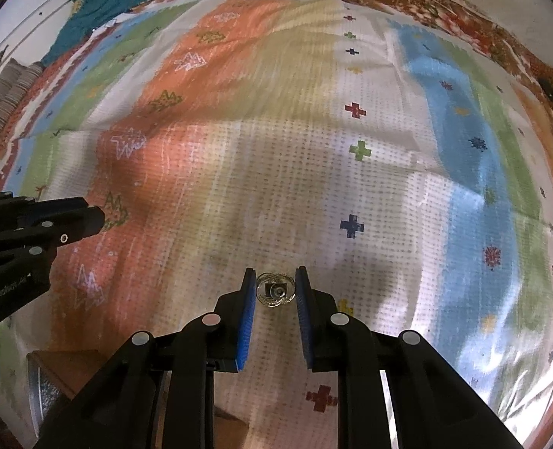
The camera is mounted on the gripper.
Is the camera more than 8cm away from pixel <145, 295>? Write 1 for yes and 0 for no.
1
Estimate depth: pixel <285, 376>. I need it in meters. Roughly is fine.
roughly 0.12m
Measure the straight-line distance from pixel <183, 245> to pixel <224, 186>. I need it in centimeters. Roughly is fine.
roughly 5cm
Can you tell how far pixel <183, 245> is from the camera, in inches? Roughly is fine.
roughly 6in
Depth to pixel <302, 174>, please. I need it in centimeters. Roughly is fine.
roughly 16cm
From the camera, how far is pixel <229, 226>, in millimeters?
roughly 156mm
